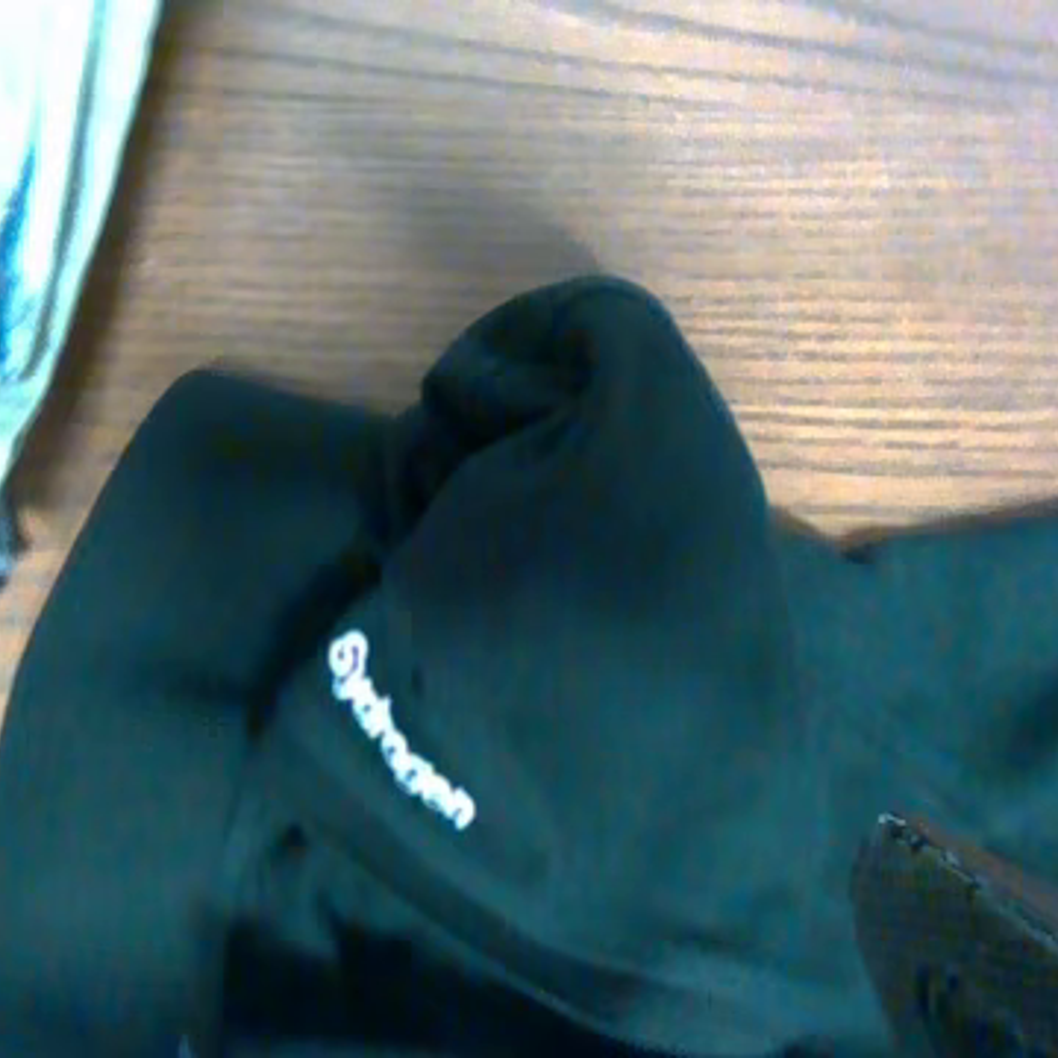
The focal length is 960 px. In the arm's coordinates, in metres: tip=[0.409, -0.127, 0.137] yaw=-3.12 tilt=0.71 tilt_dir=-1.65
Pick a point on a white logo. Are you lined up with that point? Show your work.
White logo: at (383, 730)
Spot straight below the gripper: (363, 817)
Offset right in the image ≈ 0.004 m
Offset up in the image ≈ 0.020 m
Image right, in the arm's axes = (cos(yaw), sin(yaw)) = (cos(-3.12), sin(-3.12)) = (-1.000, -0.022)
Image up, in the arm's axes = (-sin(yaw), cos(yaw)) = (0.022, -1.000)
Move = offset right · image right + offset up · image up = 0.004 · (-1.000, -0.022) + 0.020 · (0.022, -1.000) = (-0.004, -0.020) m
New position = tip + move = (0.409, -0.127) + (-0.004, -0.020) = (0.405, -0.147) m
Distance to move = √((-0.004)² + (-0.020)²) = 0.02040 m
Lined up (within 0.02 m)? 0.02040 ≥ 0.02, so no
